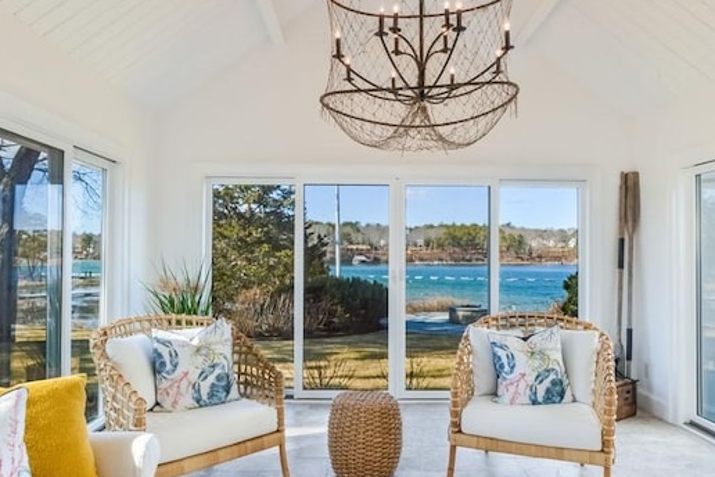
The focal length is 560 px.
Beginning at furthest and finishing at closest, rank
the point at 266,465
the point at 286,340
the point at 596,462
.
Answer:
1. the point at 286,340
2. the point at 266,465
3. the point at 596,462

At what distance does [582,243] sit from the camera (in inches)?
187

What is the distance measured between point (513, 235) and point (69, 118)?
135 inches

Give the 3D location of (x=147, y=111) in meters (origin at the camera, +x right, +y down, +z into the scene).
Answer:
(-1.68, -1.02, 4.47)

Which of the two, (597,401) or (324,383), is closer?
(597,401)

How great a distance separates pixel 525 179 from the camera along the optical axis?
4698mm

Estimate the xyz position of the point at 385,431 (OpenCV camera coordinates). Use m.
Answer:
(0.15, 1.03, 2.97)

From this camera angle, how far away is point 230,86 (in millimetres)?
4638

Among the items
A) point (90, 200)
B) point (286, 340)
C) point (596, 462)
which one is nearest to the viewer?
point (596, 462)

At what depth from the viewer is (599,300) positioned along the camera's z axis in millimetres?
4682

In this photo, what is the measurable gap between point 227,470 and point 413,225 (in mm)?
2427

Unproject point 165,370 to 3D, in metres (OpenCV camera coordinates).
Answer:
(-0.99, 0.68, 2.87)

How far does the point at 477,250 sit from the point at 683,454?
80.6 inches

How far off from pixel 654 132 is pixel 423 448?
302 cm

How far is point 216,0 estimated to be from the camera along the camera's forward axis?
12.1 feet

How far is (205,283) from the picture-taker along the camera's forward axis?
4576mm

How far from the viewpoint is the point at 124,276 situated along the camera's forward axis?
4173 millimetres

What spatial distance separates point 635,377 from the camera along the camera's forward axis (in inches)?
180

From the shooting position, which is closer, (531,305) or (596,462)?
(596,462)

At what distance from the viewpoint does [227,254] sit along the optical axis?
472 cm

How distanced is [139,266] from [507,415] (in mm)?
3013

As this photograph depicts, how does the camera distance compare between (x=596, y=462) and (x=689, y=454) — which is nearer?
(x=596, y=462)

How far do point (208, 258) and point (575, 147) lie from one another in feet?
10.6
